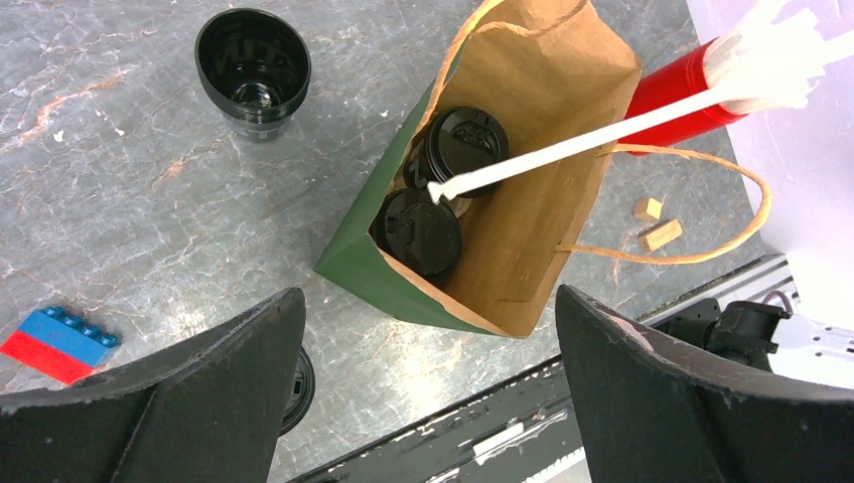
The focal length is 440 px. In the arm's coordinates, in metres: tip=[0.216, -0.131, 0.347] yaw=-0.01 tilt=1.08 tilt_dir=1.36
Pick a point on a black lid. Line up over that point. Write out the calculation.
Black lid: pixel (466, 136)
Where the gripper would land: (320, 310)
Gap right in the picture ≈ 0.117 m
Gap up in the picture ≈ 0.163 m
Picture right, in the arm's axes = (cos(yaw), sin(yaw)) = (cos(-0.01), sin(-0.01)) = (1.000, -0.010)
Picture up, in the arm's axes = (-sin(yaw), cos(yaw)) = (0.010, 1.000)
Move = gap right × picture right + gap up × picture up = 0.117 × (1.000, -0.010) + 0.163 × (0.010, 1.000) = (0.119, 0.162) m
New position = tip + move = (0.216, -0.131) + (0.119, 0.162) = (0.335, 0.031) m
Length of the move = √(0.119² + 0.162²) = 0.201 m
Already lined up (within 0.02 m)? 0.201 ≥ 0.02, so no
